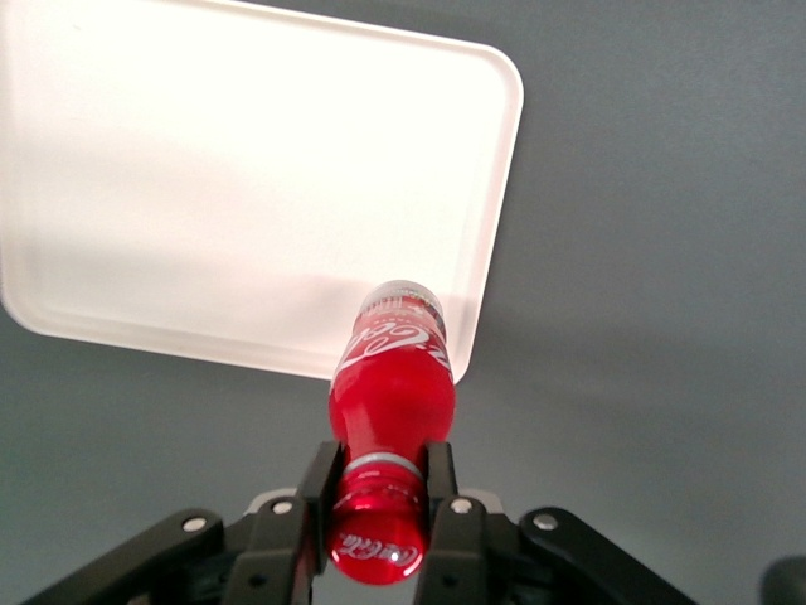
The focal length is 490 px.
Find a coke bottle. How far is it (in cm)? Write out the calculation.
Position in the image: (392, 378)
Opposite edges: (332, 432), (447, 433)
Apparent span = √((447 - 332)² + (433 - 432)²) = 115 px
Actual span ≈ 4.1 cm
Distance from the camera = focal length · actual span / apparent span = 490 · 4.1 / 115 = 17.5 cm
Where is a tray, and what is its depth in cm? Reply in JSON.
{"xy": [227, 177], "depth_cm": 36.7}
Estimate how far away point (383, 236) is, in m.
0.379
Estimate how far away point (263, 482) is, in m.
0.443
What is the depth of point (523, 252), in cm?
38.4
